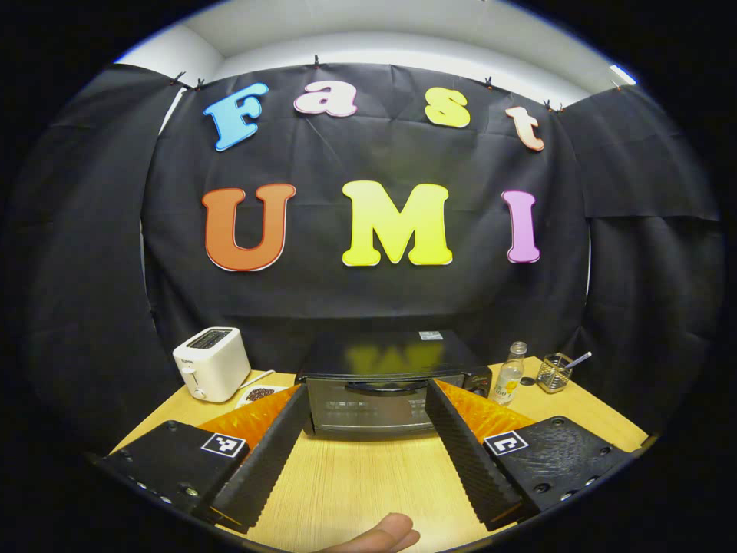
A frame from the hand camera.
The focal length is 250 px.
- Where along the depth axis is the white toaster located at <212, 364>, counting from the camera in meters? Round it.
- 0.42 m.
- Out of the black electric oven located at <372, 369> and the small bottle located at <509, 375>, which is closer in?
- The black electric oven.
- Depth of the spot at <512, 214> from the viewer in meters? Round it.
- 0.68 m.
- Would the spot at <194, 166> be more than 0.4 m from the camera in this shot?
- Yes.
- How far away from the viewer does the spot at <322, 337> sit in meters? Round it.
- 0.49 m.
- What's the 3D distance the spot at <242, 251> to the black electric oven located at <372, 369> in meters? Round it.
- 0.53 m.
- So how far is the small bottle located at <509, 375> from the spot at <194, 166> in meters? Round it.
- 1.09 m.
